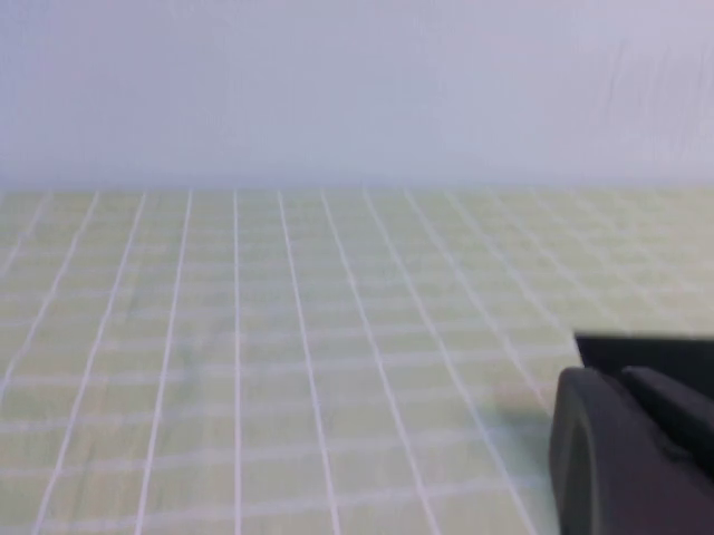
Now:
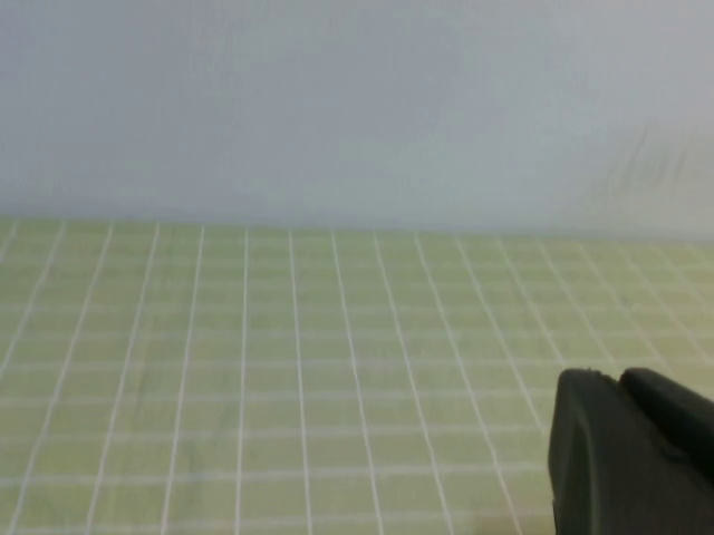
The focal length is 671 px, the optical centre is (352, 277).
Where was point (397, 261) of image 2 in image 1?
[389, 212]
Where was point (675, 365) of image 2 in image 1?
[681, 265]
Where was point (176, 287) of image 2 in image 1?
[165, 235]
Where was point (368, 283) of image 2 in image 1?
[361, 227]
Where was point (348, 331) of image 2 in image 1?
[344, 257]
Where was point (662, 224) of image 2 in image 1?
[647, 172]
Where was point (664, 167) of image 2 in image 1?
[641, 109]
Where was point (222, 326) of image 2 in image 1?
[214, 258]
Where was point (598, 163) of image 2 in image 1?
[576, 107]
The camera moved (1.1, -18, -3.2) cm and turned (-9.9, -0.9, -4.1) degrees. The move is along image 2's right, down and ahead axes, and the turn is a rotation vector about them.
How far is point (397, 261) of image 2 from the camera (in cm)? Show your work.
Match in image 1: (389, 212)
Lens distortion: small
With the camera's turn undone = (389, 212) rotated by (9.9, 0.9, 4.1) degrees = (410, 95)
Parallax in y = 95 - 261 = -166 px
Pixels from centre = 95 - 277 = -182 px
Depth = (focal length · move down - pixels from centre · move ahead) / parallax = (671 · (-18) - (-182) · (-3.2)) / (-166) = (-12078 - 582.4) / (-166) = -12660.4 / (-166) = 76.3 cm
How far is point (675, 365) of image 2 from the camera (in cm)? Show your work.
Match in image 1: (681, 265)
Lens distortion: small
With the camera's turn undone = (681, 265) rotated by (9.9, 0.9, 4.1) degrees = (704, 172)
Parallax in y = 172 - 365 = -193 px
Pixels from centre = 172 - 277 = -105 px
Depth = (focal length · move down - pixels from centre · move ahead) / parallax = (671 · (-18) - (-105) · (-3.2)) / (-193) = (-12078 - 336) / (-193) = -12414 / (-193) = 64.3 cm
